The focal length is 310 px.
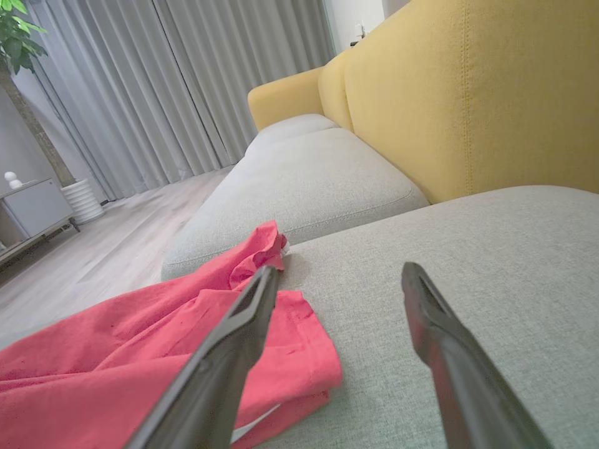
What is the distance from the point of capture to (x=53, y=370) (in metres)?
0.239

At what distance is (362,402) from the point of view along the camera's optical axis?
6.87 inches

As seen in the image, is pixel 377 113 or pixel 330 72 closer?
pixel 377 113

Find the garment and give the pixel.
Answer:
(123, 367)

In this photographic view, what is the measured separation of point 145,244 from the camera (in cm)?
193.1

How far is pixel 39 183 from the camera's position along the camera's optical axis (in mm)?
2536

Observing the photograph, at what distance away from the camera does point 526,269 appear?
0.758 feet

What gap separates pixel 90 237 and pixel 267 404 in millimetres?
2757

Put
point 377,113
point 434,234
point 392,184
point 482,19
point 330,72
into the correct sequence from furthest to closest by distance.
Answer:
point 330,72, point 377,113, point 392,184, point 482,19, point 434,234

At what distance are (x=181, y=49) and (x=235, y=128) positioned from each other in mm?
861

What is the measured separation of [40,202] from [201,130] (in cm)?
161.2

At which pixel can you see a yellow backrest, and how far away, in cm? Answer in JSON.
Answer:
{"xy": [479, 93], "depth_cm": 46.3}

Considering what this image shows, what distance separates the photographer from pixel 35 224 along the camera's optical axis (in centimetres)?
238.9

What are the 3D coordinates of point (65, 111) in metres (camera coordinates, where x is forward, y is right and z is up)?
(3.432, -2.367, 1.140)

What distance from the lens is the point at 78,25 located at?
124.71 inches

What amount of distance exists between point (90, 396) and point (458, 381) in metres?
0.206

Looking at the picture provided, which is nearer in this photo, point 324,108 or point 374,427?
point 374,427

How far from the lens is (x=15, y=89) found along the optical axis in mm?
2752

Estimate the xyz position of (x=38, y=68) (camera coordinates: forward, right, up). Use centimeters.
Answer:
(328.6, -253.0, 150.9)
